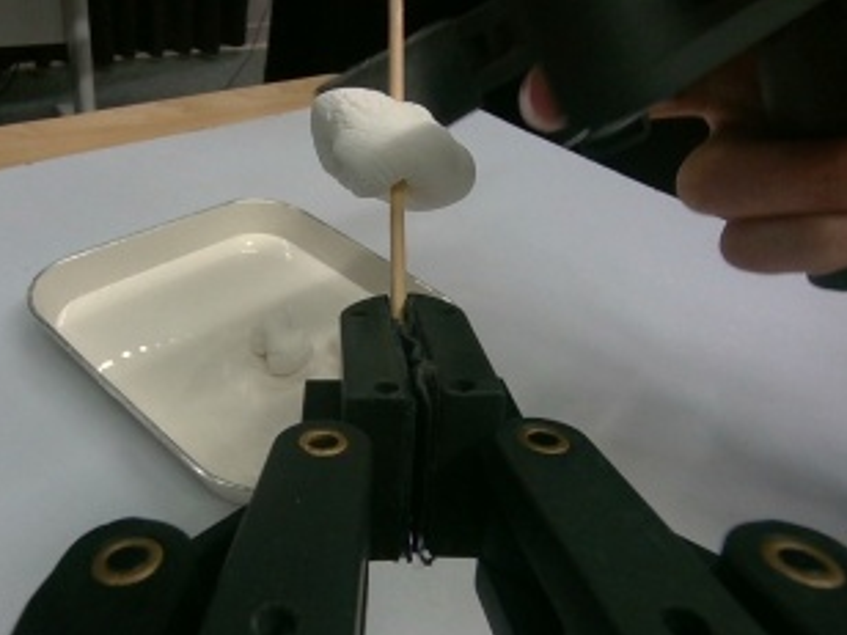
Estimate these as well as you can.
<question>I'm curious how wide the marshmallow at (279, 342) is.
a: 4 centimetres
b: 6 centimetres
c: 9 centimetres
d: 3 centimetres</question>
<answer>d</answer>
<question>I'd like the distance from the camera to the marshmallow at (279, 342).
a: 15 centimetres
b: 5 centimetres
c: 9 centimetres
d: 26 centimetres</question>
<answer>d</answer>
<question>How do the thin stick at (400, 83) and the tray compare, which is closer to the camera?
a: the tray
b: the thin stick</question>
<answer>b</answer>
